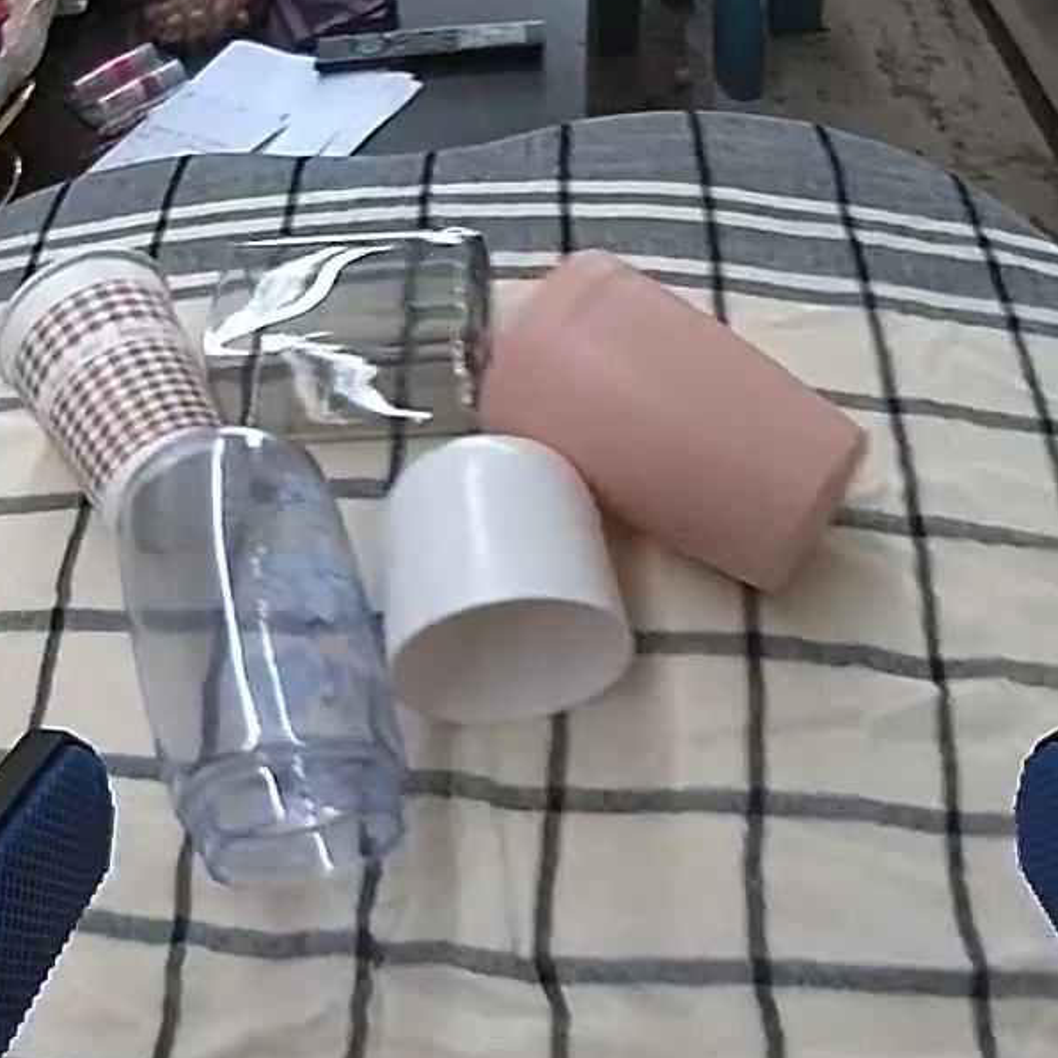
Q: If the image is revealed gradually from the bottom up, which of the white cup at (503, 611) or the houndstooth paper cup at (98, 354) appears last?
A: the houndstooth paper cup
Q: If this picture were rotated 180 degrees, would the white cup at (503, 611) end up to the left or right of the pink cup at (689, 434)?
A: right
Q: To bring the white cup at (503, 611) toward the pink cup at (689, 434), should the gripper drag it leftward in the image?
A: no
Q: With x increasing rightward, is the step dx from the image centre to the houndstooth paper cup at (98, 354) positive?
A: no
